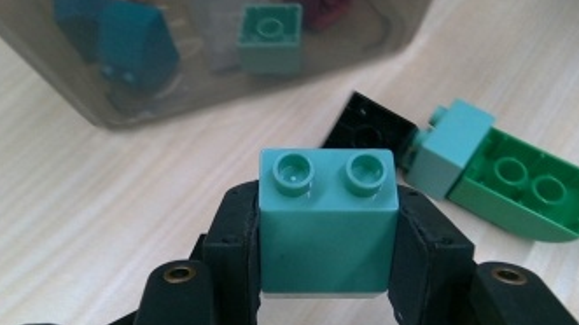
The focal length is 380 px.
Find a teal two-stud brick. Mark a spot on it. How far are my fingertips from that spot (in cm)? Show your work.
Where the fingertips would meet: at (322, 221), depth ≈ 11.4 cm
Teal two-stud brick: at (326, 222), depth ≈ 9.1 cm
Ahead = object depth − fingertip depth = 9.1 − 11.4 = -2.3 cm
Right of the fingertips ≈ -0.1 cm
Down from the fingertips ≈ -0.1 cm
Total distance = √(ahead² + right² + down²) = √((-2.3)² + (-0.1)² + (-0.1)²) = 2.3 cm
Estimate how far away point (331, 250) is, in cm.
9.3
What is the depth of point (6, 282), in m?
0.170
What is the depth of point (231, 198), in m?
0.096
